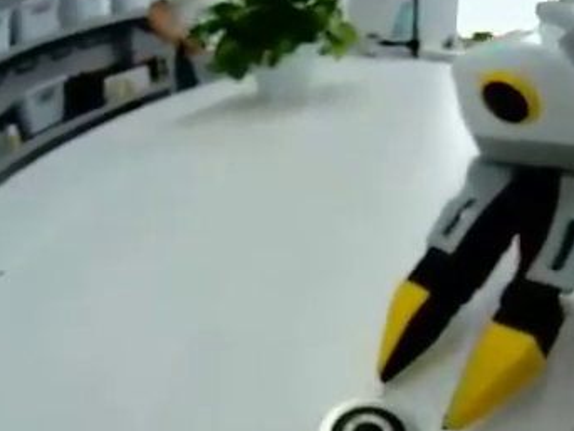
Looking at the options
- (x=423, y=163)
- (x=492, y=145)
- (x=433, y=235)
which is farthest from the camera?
(x=423, y=163)

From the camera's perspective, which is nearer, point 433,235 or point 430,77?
point 433,235

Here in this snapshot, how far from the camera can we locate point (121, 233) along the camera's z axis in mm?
332

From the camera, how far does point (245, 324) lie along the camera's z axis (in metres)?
0.205

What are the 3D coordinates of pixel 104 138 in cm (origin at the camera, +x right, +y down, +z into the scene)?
(-44.7, -19.9, 77.4)

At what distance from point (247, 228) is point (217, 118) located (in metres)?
0.461

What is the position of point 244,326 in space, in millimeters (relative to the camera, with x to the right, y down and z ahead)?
(-27, 64, 204)

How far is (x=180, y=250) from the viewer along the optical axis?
0.940 ft

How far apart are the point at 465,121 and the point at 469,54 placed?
0.036 meters

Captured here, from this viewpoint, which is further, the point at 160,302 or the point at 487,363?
the point at 160,302

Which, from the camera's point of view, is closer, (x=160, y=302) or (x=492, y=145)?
(x=492, y=145)

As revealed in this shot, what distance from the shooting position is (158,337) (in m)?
0.205

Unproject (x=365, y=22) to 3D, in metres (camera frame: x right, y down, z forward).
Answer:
(0.857, -2.592, 4.163)

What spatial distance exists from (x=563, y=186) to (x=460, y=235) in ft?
0.183

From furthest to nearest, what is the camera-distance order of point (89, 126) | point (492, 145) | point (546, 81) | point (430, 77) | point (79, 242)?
point (89, 126) > point (430, 77) > point (79, 242) > point (492, 145) > point (546, 81)

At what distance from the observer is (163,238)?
0.309m

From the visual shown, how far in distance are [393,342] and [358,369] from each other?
0.028 m

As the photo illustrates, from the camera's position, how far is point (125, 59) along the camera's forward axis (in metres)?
2.355

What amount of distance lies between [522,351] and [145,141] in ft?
2.222

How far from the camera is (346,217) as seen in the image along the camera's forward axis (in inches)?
11.70

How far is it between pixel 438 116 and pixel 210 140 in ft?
1.271

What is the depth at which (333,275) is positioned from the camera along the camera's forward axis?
0.233 metres

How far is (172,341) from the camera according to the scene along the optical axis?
20.1cm
